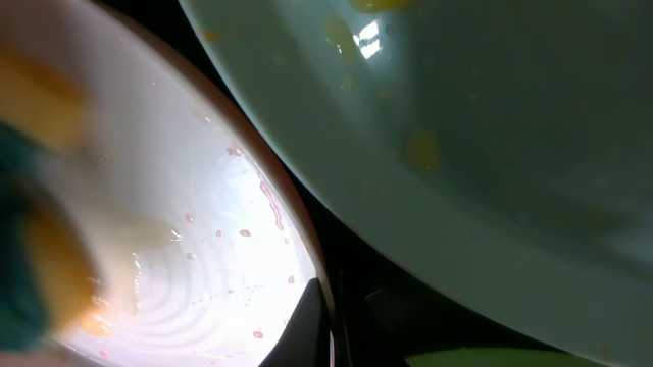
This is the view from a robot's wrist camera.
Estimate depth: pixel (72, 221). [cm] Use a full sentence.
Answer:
Seen from the camera, pixel (72, 221) lies at a depth of 11 cm.
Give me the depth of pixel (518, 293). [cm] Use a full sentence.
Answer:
In camera coordinates, pixel (518, 293) has a depth of 8 cm.
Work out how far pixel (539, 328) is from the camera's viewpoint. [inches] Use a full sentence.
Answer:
Looking through the camera, pixel (539, 328) is about 3 in away.
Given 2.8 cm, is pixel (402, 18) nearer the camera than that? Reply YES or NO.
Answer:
NO
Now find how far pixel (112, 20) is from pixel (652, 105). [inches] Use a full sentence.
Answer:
The 3D distance between pixel (652, 105) and pixel (112, 20) comes to 5 in.
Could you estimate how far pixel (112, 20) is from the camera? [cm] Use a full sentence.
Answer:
The depth of pixel (112, 20) is 8 cm.
